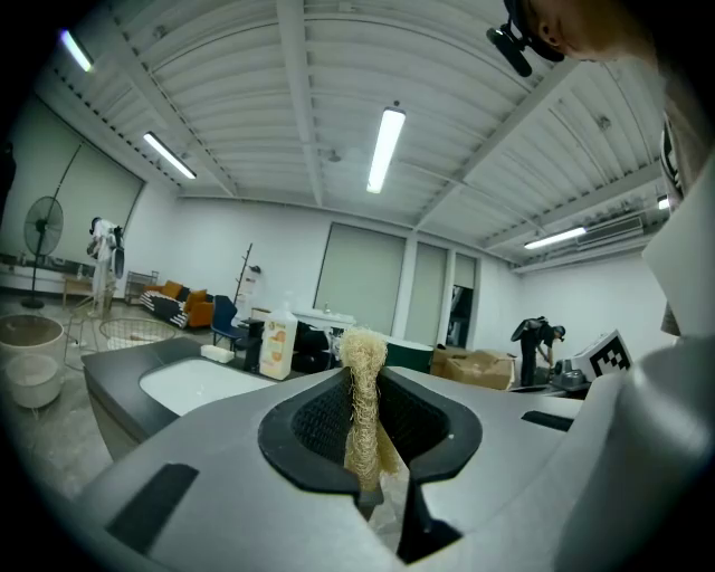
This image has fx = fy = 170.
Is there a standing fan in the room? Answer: Yes, a standing fan is on the left side of the room.
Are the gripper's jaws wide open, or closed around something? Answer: The jaws are closed around a tan, fibrous object.
Could you check if the surface at (418, 349) is closer to the camera than 4 metres? Answer: Yes
how far away is the bottle @ (276, 344) from the surface at (301, 267)
(in meters) Answer: 2.74 metres
Find the depth of the surface at (423, 202). (in meters) Answer: 2.69 metres
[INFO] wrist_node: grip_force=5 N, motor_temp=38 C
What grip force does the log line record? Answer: The log line records a grip force of 5 N.
Which is more close to camera, the surface at (301, 267) or the bottle @ (276, 344)? Answer: The bottle @ (276, 344)
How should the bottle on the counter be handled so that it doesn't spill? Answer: Grip it firmly around its body and keep it upright.
